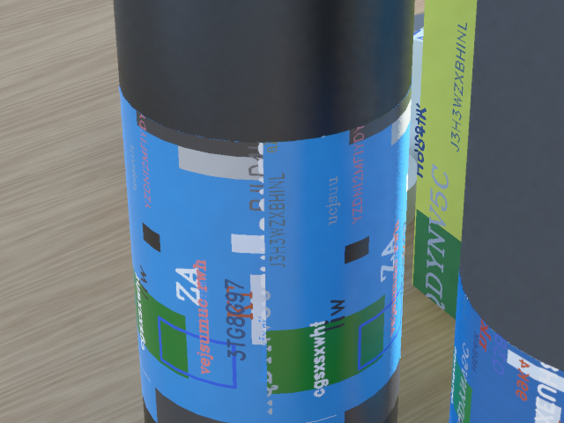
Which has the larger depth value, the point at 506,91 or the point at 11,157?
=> the point at 11,157
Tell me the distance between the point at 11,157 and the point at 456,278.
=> 25.1 cm
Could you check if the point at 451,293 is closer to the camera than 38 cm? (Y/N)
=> N
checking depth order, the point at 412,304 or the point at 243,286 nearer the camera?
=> the point at 243,286
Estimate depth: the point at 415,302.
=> 59.6 cm
